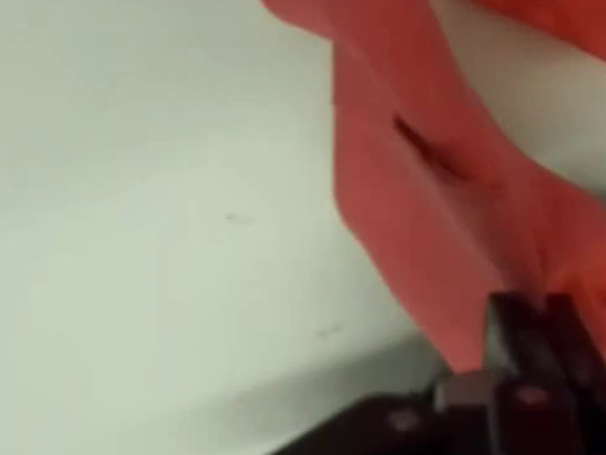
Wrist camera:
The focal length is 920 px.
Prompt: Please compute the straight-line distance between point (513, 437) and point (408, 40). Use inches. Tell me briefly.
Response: Roughly 3.6 inches.

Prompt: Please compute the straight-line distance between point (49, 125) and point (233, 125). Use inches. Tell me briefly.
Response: Roughly 2.6 inches.

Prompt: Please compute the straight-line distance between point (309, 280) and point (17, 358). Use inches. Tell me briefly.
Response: Roughly 5.2 inches.

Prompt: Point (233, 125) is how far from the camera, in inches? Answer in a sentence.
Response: Point (233, 125) sits about 12.0 inches away.

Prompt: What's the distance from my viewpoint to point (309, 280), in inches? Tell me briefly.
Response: Looks like 12.7 inches.

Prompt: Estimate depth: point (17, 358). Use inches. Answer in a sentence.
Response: It's roughly 14.9 inches from the lens.

